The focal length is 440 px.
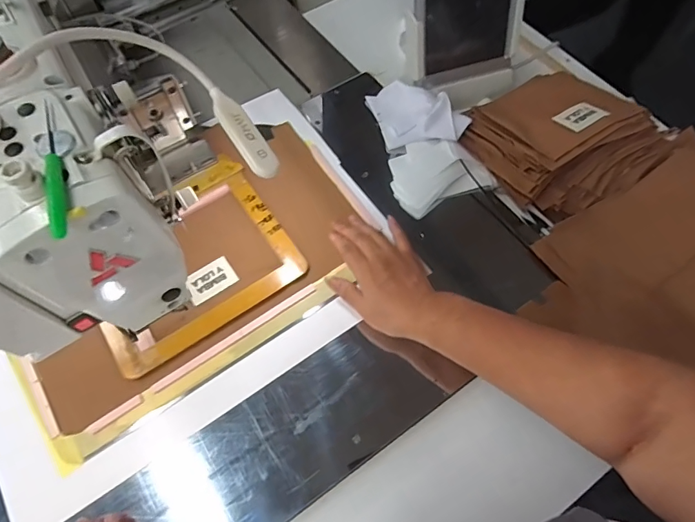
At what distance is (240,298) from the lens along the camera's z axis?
0.534m

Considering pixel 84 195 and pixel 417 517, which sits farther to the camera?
pixel 417 517

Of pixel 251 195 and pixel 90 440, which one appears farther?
pixel 251 195

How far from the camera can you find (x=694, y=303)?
1.738 feet

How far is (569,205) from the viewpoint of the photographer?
1.867 feet

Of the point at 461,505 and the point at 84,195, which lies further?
the point at 461,505

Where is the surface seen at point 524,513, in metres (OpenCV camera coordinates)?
(0.171, 0.244, 0.428)

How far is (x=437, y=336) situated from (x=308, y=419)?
0.163 meters

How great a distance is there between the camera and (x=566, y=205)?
57.1 centimetres

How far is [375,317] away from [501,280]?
238 mm

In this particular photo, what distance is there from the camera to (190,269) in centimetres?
55.4

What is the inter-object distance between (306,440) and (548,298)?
1.068 feet

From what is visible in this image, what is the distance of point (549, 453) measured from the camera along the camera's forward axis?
45.4 centimetres

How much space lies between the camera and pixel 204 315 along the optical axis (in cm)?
52.4

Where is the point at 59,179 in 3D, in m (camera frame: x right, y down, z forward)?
(-0.186, -0.053, 0.286)

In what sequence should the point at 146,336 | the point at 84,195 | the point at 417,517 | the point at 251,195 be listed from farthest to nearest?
the point at 251,195
the point at 146,336
the point at 417,517
the point at 84,195

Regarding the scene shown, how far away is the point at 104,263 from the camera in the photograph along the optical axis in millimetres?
323

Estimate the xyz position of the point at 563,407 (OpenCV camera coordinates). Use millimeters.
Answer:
(178, 120, 365)

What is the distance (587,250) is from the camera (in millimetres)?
562

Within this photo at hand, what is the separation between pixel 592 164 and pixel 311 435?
1.533 feet

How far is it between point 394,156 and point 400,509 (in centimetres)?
43.7

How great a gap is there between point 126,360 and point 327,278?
24.1cm

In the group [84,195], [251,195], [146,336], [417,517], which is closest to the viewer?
[84,195]
